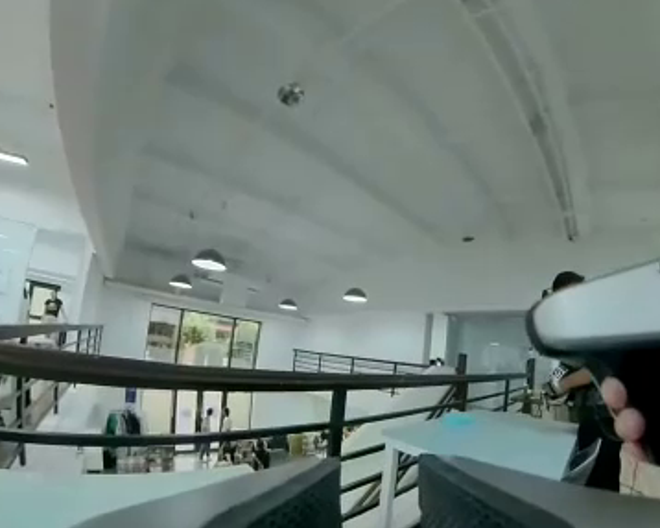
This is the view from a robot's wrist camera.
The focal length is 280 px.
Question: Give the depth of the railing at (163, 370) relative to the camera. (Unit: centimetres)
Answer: around 73.9 cm

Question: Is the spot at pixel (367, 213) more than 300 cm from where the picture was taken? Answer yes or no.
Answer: yes

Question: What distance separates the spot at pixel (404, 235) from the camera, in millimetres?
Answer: around 5444 mm

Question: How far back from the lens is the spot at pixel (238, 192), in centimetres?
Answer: around 468.6 cm

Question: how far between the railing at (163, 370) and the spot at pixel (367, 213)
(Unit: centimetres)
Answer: around 451.4 cm

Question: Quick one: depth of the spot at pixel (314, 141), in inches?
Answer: around 136.3 in

